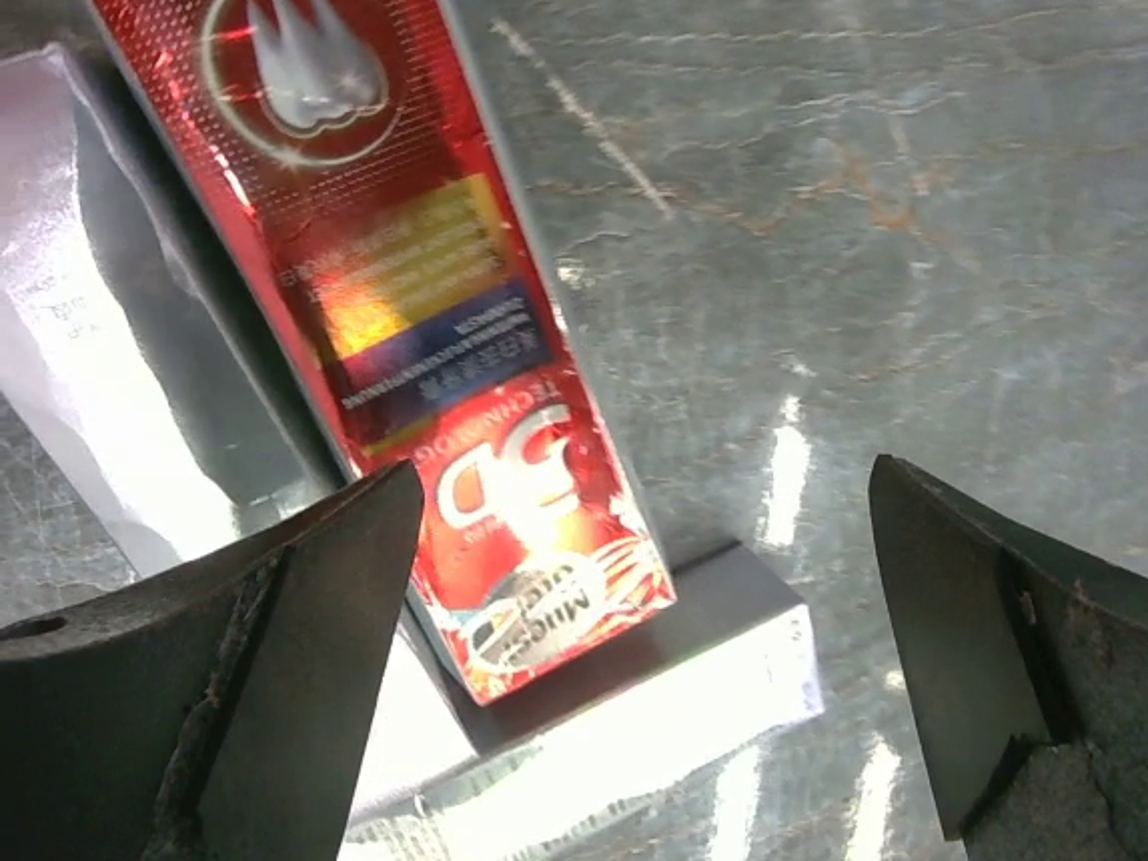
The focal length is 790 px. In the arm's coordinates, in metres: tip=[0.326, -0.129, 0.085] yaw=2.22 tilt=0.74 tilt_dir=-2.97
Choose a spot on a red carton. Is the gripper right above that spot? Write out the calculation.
Red carton: at (277, 29)
Going straight down, the gripper lands at: (583, 427)
Offset right in the image ≈ -0.056 m
Offset up in the image ≈ 0.082 m
Image right, in the arm's axes = (cos(yaw), sin(yaw)) = (cos(2.22), sin(2.22)) = (-0.605, 0.797)
Image up, in the arm's axes = (-sin(yaw), cos(yaw)) = (-0.797, -0.605)
Move = offset right * image right + offset up * image up = -0.056 * (-0.605, 0.797) + 0.082 * (-0.797, -0.605) = (-0.031, -0.094) m
Target = tip + move = (0.326, -0.129) + (-0.031, -0.094) = (0.295, -0.223) m
Length of the move = sqrt((-0.031)^2 + (-0.094)^2) = 0.099 m
Lined up (within 0.02 m)? 0.099 >= 0.02, so no
